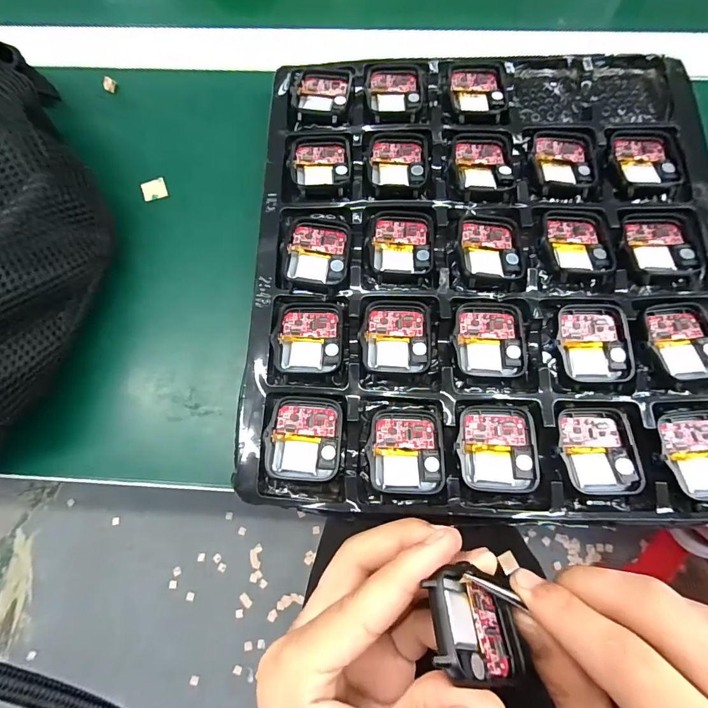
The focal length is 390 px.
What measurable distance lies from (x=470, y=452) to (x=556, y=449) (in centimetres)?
4.1

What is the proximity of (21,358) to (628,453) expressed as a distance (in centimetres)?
31.5

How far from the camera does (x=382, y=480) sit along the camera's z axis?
196mm

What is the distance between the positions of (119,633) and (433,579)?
0.99m

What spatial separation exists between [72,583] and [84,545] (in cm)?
7.7

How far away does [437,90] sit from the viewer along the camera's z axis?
259 mm

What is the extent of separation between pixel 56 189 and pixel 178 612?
2.976 ft

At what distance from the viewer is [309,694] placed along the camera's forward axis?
14.2 cm

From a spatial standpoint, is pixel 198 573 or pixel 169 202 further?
pixel 198 573

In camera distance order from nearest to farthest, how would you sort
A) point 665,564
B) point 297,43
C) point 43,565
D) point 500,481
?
point 500,481 → point 297,43 → point 665,564 → point 43,565

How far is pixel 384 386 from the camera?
21.8cm

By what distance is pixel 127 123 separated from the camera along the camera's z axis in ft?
0.95

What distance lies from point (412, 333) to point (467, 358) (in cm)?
3.2

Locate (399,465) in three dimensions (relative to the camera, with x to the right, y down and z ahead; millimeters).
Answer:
(23, 57, 199)

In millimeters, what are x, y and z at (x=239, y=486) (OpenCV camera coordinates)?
(-57, 66, 196)

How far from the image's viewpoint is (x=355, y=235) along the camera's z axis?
0.24 m

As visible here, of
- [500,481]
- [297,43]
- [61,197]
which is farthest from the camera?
[297,43]

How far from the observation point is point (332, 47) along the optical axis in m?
0.47

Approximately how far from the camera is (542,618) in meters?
0.15

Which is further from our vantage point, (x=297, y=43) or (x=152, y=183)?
(x=297, y=43)

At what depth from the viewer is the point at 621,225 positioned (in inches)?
8.90

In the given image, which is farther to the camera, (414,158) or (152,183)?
(152,183)

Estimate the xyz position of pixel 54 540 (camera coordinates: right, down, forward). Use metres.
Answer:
(-0.652, 0.405, 0.857)
